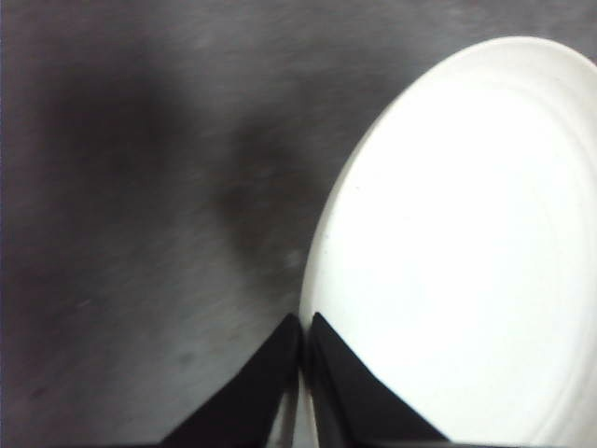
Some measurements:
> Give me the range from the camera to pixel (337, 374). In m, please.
0.087 m.
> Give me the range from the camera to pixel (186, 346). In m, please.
0.243 m.
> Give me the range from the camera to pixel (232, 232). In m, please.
0.263 m.
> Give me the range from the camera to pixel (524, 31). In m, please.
0.388 m.
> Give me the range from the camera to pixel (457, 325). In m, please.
0.170 m.
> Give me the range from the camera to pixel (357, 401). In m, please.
0.078 m.
